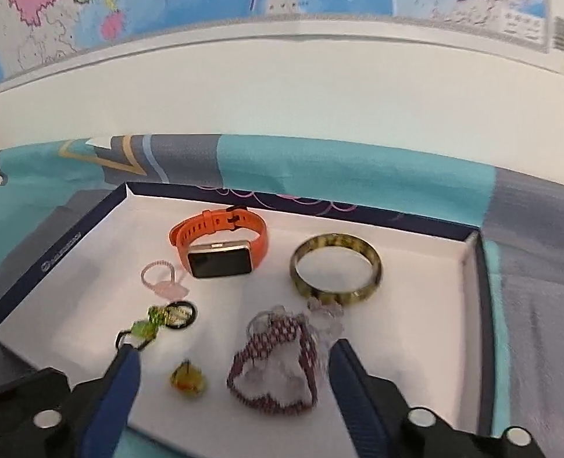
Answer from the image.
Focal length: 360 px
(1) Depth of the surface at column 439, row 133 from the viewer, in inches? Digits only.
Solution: 10.9
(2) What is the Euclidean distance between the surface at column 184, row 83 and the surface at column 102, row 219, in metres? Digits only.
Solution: 0.157
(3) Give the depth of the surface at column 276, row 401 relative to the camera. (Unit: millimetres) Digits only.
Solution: 163
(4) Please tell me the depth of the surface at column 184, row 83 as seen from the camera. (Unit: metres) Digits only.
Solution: 0.327
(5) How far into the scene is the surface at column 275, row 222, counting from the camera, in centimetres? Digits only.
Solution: 27.0
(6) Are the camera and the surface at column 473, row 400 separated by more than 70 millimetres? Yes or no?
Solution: yes
